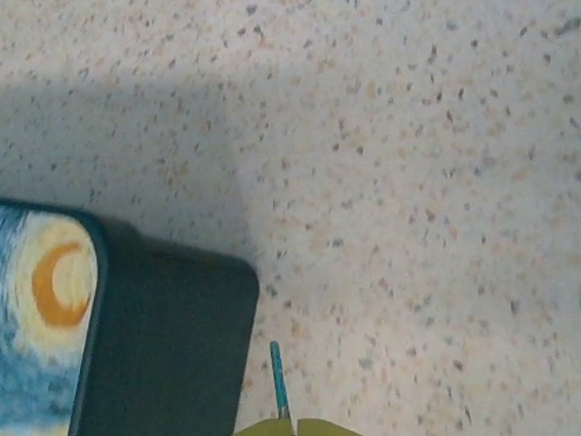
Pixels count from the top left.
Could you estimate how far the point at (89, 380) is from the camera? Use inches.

4.5

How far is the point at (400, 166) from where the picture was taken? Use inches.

6.8

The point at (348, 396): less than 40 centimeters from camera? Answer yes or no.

Yes.

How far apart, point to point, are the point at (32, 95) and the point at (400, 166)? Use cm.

17.8

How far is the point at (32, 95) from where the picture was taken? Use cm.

25.1

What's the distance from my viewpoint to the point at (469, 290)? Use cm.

15.6

